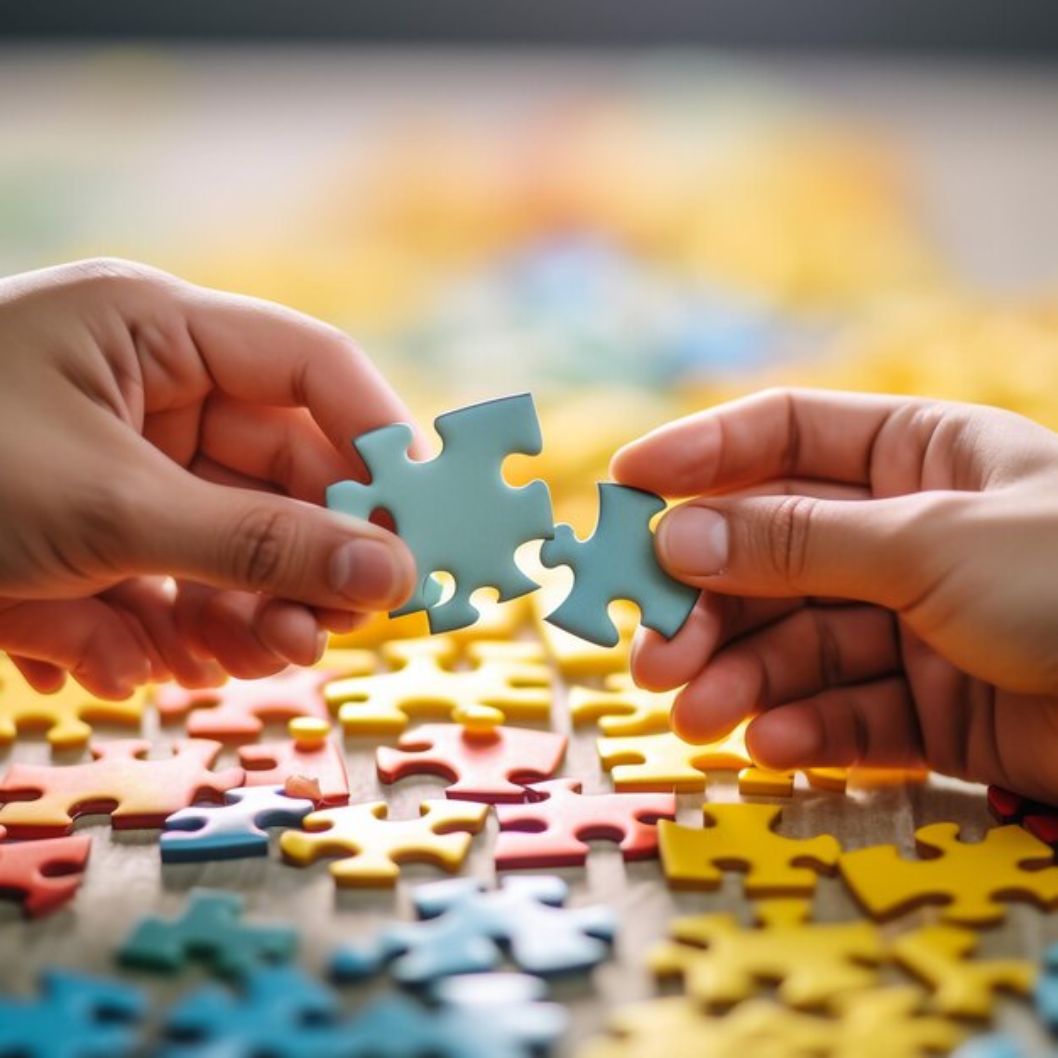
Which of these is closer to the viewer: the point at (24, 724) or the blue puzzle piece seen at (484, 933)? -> the blue puzzle piece seen at (484, 933)
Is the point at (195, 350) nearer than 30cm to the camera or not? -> nope
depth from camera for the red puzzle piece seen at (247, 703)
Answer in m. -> 0.507m
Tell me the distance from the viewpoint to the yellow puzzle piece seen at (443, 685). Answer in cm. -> 51.4cm
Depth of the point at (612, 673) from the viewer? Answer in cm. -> 52.9cm
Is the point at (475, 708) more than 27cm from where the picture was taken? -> yep
